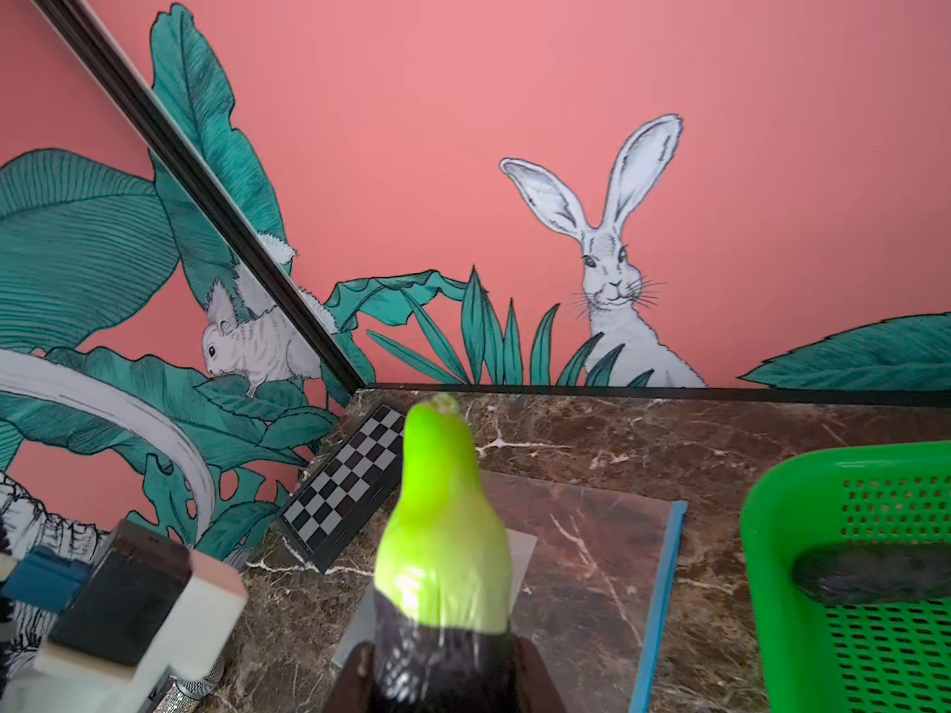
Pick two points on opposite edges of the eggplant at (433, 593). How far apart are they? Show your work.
Real size ≈ 2.5 cm
Opposite edges: (374, 593), (508, 593)
Size in the image = 508 - 374 = 134 px
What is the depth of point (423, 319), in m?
0.681
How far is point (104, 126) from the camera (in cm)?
58.3
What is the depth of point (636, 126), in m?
0.384
